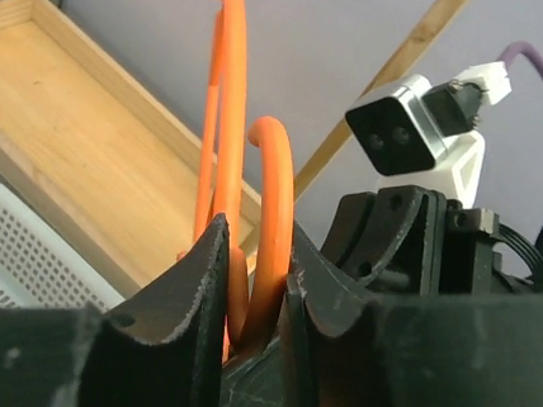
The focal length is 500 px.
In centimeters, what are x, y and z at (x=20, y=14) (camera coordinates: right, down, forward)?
(-40.7, -30.6, 77.8)

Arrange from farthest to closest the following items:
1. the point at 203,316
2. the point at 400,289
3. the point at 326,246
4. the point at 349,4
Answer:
1. the point at 349,4
2. the point at 326,246
3. the point at 400,289
4. the point at 203,316

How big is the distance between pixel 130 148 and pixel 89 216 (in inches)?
6.11

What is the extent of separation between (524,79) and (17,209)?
569 mm

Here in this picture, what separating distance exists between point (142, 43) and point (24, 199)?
1.120 feet

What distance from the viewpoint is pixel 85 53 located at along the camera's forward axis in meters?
0.786

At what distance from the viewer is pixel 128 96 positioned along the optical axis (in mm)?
782

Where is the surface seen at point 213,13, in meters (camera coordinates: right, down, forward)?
(-0.086, -0.282, 0.719)

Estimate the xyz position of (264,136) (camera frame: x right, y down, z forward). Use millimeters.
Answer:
(-2, -16, 119)

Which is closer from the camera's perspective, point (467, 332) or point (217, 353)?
point (467, 332)

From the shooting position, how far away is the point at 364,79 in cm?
63.9

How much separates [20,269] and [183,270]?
21.15 inches

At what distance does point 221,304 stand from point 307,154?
2.136 ft

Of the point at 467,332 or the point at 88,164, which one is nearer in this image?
the point at 467,332

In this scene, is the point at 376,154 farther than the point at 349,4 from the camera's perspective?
No

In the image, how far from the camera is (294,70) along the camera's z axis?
0.692m

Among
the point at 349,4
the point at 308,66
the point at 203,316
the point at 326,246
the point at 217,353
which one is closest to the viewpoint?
the point at 203,316

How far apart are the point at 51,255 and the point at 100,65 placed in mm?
374

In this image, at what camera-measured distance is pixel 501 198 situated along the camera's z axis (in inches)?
24.74

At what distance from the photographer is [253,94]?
75.7 centimetres

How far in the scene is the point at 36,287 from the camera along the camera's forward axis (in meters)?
0.566

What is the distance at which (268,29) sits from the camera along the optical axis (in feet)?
2.237

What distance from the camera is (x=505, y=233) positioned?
8.27 inches
